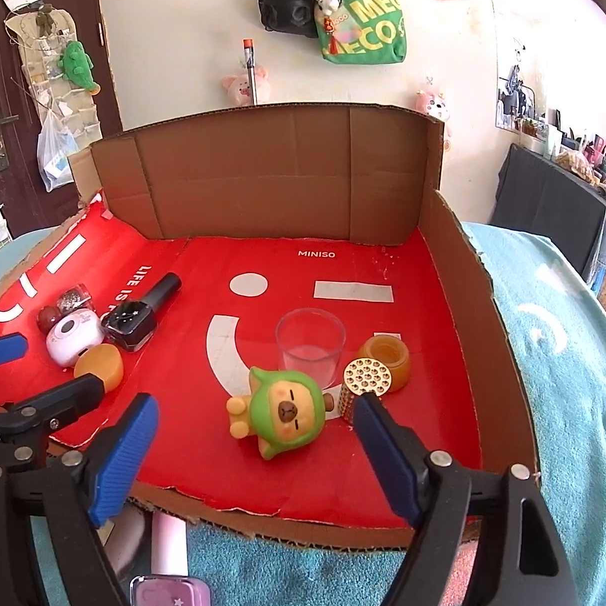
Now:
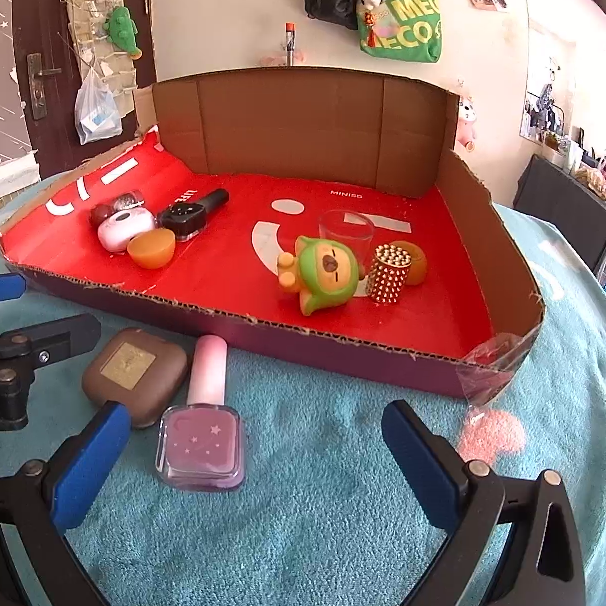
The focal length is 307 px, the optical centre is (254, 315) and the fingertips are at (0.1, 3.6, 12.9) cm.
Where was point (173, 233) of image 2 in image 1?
[118, 350]
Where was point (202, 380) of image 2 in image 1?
[161, 550]
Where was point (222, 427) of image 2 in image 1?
[185, 600]
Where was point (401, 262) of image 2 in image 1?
[376, 384]
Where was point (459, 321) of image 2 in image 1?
[444, 428]
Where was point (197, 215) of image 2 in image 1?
[143, 321]
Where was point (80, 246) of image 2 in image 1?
[32, 357]
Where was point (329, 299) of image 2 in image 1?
[289, 446]
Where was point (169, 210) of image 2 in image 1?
[114, 313]
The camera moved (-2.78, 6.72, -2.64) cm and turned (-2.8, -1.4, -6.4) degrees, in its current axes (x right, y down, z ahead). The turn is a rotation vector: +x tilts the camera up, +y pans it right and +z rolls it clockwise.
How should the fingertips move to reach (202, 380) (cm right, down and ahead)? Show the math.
Match in image 1: (161, 550)
Lens distortion: too large to triangulate
Depth by eye: about 13.9 cm
Right of the camera = (x - centre x) * depth / focal length = (202 - 254) * 13.9 / 307 = -2.4 cm
Down from the camera = (y - centre y) * depth / focal length = (380 - 315) * 13.9 / 307 = 2.9 cm
From the fingertips = (right, down, depth) - fingertips = (-2.4, 2.9, 13.9) - (0.1, 3.6, 12.9) = (-2.5, -0.7, 1.0) cm
Between the fingers? maybe
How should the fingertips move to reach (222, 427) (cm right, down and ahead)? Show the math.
Match in image 1: (185, 600)
Lens distortion: too large to triangulate
Depth by eye: about 11.8 cm
Right of the camera: about -1.3 cm
Down from the camera: about 4.5 cm
From the fingertips = (right, down, depth) - fingertips = (-1.3, 4.5, 11.8) - (0.1, 3.6, 12.9) = (-1.4, 0.9, -1.1) cm
Between the fingers? yes
